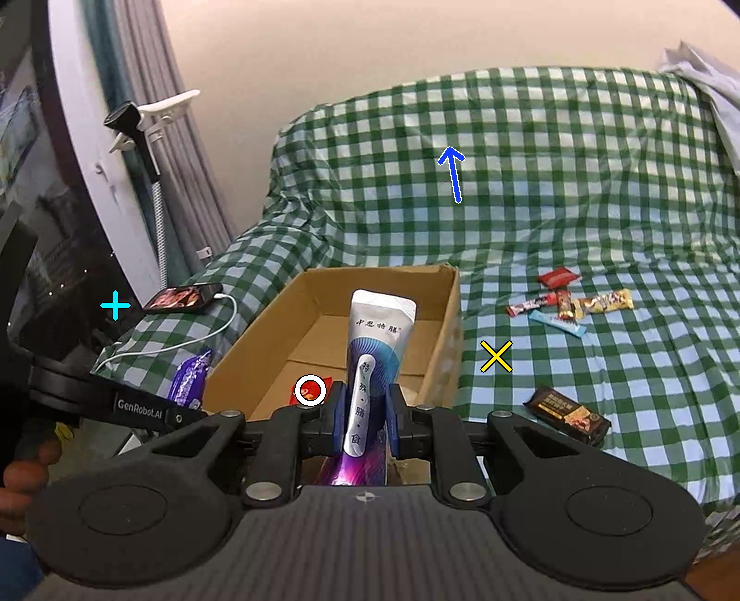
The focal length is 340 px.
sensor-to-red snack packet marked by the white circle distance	49.1 cm
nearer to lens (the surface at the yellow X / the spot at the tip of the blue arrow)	The surface at the yellow X
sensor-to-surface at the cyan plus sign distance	122.4 cm
